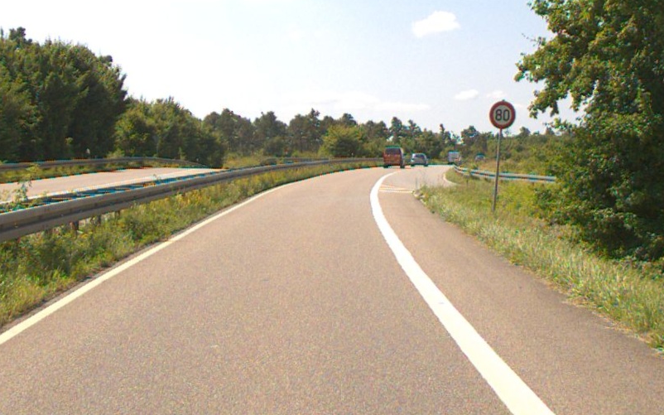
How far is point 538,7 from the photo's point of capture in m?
23.5

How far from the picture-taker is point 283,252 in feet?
66.1

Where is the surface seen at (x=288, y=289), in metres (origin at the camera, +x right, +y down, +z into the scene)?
(-0.48, 0.87, 14.87)

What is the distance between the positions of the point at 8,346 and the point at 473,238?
49.7ft

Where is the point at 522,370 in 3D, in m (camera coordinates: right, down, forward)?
(1.35, 1.11, 9.59)

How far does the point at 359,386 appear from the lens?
874 centimetres

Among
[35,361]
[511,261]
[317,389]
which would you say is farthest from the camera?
[511,261]

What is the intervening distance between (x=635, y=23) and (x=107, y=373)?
13527mm

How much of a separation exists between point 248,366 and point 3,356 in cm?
185

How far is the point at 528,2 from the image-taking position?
23.7m

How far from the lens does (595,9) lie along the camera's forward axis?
21.4m

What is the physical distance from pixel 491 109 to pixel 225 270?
46.5 feet

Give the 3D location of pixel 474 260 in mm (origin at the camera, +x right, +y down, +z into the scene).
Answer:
(2057, 725, 19322)

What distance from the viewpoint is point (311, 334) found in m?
11.3

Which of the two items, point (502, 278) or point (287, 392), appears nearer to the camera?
point (287, 392)

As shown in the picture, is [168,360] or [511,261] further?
[511,261]

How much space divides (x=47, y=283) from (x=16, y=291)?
1.30m

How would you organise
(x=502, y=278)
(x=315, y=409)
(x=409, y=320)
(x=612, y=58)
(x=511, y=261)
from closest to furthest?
(x=315, y=409), (x=409, y=320), (x=502, y=278), (x=511, y=261), (x=612, y=58)

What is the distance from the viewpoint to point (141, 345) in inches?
412

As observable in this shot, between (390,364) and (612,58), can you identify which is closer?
(390,364)

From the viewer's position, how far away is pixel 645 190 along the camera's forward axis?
20602 mm

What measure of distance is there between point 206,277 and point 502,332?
17.2ft

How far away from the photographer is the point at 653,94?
2109cm
